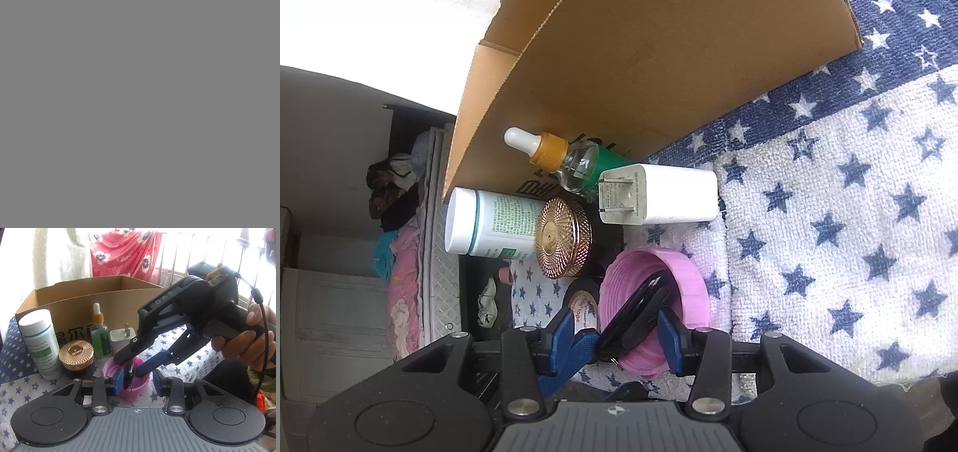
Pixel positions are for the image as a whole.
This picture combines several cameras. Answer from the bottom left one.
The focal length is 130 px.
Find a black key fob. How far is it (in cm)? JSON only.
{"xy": [128, 374], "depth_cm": 14.7}
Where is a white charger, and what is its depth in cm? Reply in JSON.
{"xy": [120, 338], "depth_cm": 19.3}
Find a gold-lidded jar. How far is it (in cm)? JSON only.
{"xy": [76, 355], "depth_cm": 15.8}
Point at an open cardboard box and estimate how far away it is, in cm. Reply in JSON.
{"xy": [110, 300], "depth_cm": 20.2}
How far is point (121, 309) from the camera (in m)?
0.225
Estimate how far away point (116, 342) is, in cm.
19.1
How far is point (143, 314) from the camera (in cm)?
12.0
